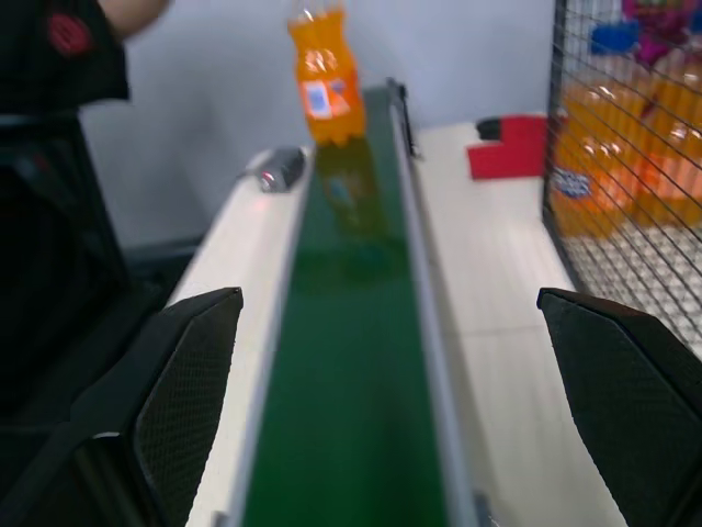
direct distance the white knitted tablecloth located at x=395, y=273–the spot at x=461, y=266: Not visible
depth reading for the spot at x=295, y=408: 19.7 cm
